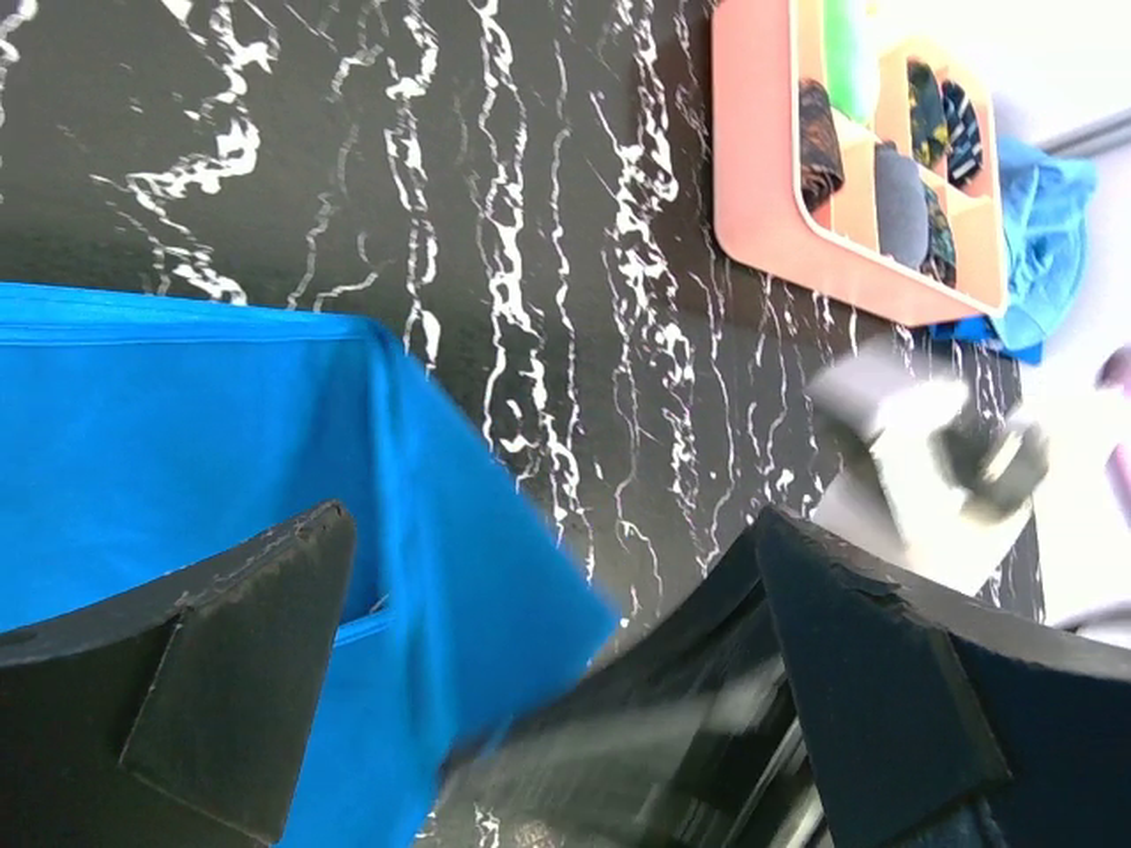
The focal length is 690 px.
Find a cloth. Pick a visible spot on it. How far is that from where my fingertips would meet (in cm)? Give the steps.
Where the fingertips would meet: pixel (559, 520), depth ≈ 14.9 cm
Cloth: pixel (819, 158), depth ≈ 46.3 cm
Forward = object depth − fingertip depth = 46.3 − 14.9 = 31.4 cm
Right of the fingertips ≈ 17.2 cm
Down from the fingertips ≈ -20.4 cm
Total distance = √(forward² + right² + down²) = √(31.4² + 17.2² + (-20.4)²) = 41.2 cm
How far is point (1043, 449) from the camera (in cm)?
17.0
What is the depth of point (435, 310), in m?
0.38
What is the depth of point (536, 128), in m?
0.43
